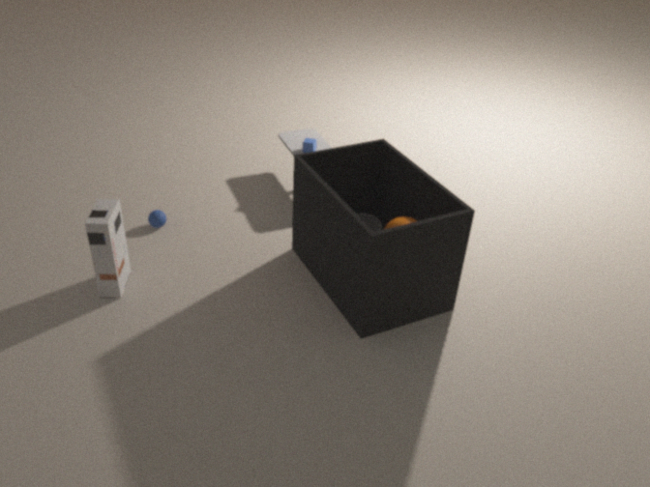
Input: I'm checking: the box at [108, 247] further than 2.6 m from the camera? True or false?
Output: false
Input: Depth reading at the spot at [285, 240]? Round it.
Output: The depth of the spot at [285, 240] is 1.4 m.
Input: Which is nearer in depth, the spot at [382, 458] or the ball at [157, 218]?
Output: Comparing the spot at [382, 458] and the ball at [157, 218], the smaller distance from the camera belongs to the spot at [382, 458].
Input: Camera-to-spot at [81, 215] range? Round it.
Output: Relative to the camera, the spot at [81, 215] sits at a depth of 1.4 m.
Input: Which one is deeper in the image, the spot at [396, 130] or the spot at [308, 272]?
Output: Depth comparison of the spot at [308, 272] and the spot at [396, 130]: the farther is the spot at [396, 130].
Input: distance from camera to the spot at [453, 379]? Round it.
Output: The z-distance from the camera to the spot at [453, 379] is 1.0 m.
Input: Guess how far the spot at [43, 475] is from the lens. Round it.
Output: The spot at [43, 475] is at a depth of 0.9 m.
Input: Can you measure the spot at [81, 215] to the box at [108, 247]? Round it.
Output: The Euclidean distance from the spot at [81, 215] to the box at [108, 247] measures 0.3 m.
